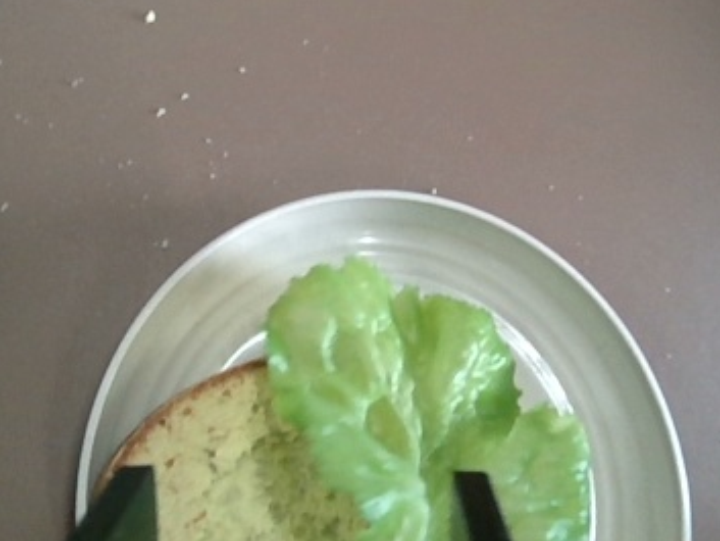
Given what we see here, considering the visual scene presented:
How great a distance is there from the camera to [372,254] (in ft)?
0.928

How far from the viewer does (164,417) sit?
9.03 inches

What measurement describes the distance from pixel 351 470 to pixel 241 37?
0.598ft

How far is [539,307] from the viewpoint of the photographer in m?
0.294

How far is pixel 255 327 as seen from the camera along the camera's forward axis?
10.10 inches

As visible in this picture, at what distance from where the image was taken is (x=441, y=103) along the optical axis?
334 mm

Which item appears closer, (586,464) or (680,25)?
(586,464)

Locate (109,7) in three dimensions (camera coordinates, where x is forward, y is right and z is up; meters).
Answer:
(0.308, -0.100, 0.105)

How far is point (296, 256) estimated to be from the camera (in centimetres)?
26.9

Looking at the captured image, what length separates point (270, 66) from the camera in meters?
0.317

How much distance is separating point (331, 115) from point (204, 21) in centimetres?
6.5

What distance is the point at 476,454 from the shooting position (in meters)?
0.244

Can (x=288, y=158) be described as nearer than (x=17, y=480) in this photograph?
No

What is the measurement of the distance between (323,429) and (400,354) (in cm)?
3.4

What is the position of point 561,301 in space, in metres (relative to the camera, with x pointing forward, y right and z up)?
(0.293, 0.075, -0.011)

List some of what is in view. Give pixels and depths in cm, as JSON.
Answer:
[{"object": "lettuce", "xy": [404, 441], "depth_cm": 23.5}]

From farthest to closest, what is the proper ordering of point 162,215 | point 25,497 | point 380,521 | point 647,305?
point 647,305 > point 162,215 > point 25,497 > point 380,521
